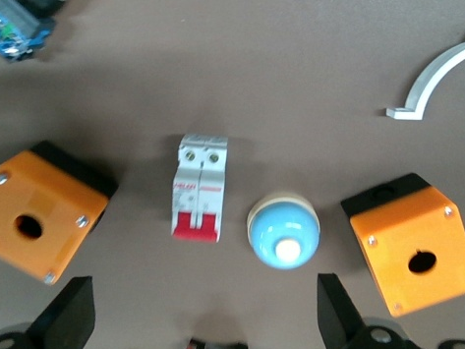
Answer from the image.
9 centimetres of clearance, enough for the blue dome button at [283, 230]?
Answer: Yes.
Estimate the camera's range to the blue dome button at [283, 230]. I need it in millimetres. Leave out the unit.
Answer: 305
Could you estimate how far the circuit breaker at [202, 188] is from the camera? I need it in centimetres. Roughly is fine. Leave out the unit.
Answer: 27
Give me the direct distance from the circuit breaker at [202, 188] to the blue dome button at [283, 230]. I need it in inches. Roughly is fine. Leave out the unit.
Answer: 3
